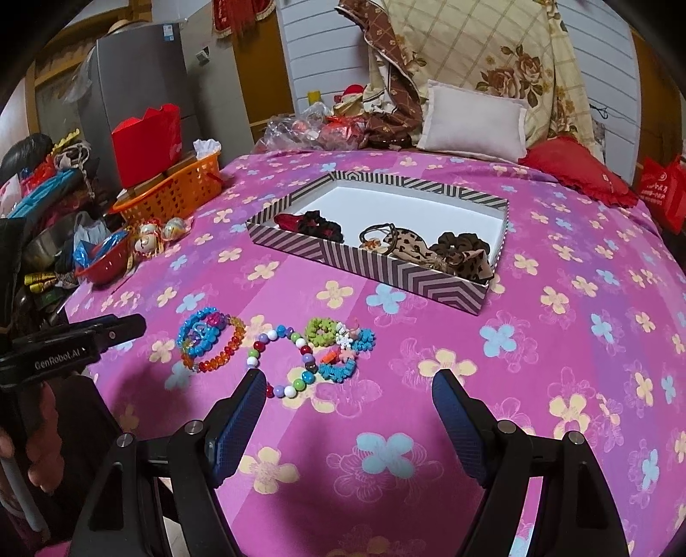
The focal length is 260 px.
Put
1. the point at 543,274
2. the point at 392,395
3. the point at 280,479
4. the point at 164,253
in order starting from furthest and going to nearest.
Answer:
the point at 164,253, the point at 543,274, the point at 392,395, the point at 280,479

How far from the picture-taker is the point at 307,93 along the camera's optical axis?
976 mm

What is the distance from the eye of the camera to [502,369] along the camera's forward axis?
18.3cm

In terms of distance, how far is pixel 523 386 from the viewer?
0.17 m

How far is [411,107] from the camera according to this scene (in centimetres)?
78.6

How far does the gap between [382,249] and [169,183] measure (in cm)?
50.3

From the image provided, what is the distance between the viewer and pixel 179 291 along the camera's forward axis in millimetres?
319

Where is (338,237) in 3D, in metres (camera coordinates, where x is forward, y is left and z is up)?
(0.326, 0.008, 0.084)

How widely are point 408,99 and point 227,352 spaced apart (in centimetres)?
106.2

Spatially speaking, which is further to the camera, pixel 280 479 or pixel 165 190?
pixel 165 190

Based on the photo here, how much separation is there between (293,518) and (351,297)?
0.667 feet

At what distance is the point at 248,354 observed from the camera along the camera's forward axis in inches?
8.92

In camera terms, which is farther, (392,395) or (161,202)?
(161,202)

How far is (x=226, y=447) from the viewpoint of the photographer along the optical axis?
0.223 ft

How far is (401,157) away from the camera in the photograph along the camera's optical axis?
0.63 m

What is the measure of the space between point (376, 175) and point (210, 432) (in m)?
0.46

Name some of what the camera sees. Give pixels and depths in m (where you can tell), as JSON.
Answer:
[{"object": "red-and-black scrunchie", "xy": [313, 225], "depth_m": 0.324}, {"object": "red bowl", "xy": [105, 266]}, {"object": "orange basket", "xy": [176, 195], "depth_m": 0.494}, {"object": "orange-and-yellow bead strand", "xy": [223, 354]}, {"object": "small charm", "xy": [377, 240], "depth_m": 0.319}, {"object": "striped box", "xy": [369, 262], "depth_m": 0.260}]

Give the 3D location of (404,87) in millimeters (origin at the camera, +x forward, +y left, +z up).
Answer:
(747, -231, 842)
